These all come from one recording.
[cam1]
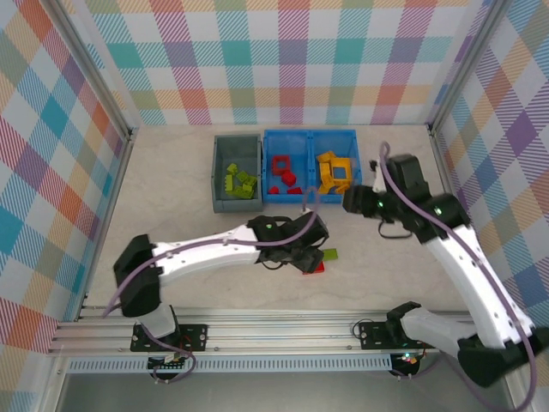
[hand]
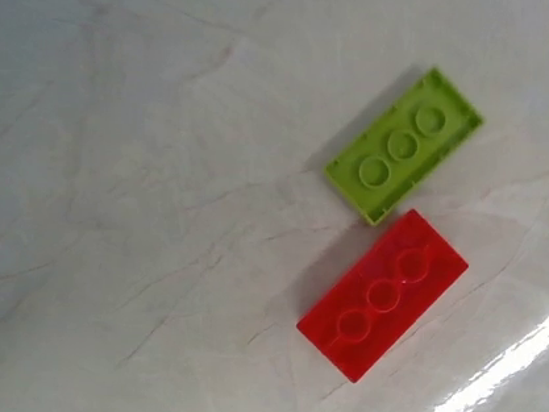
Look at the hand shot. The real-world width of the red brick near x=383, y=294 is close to 3.2 centimetres.
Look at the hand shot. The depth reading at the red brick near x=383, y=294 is 19.9 centimetres.
